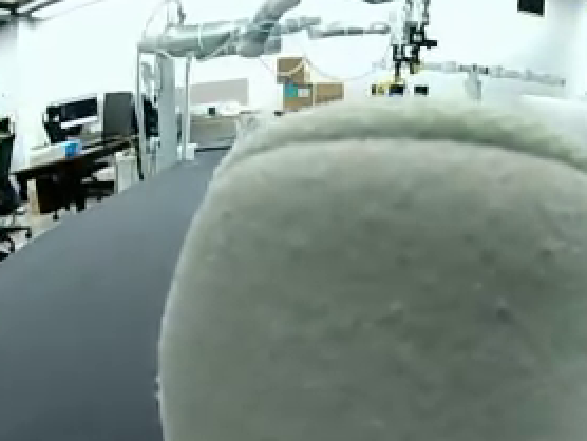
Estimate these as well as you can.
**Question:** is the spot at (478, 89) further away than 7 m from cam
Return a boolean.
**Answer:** False

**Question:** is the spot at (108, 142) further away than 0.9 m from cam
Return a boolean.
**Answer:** True

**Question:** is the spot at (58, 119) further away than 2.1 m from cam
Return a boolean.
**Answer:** True

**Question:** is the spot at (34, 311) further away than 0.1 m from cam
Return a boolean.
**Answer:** True

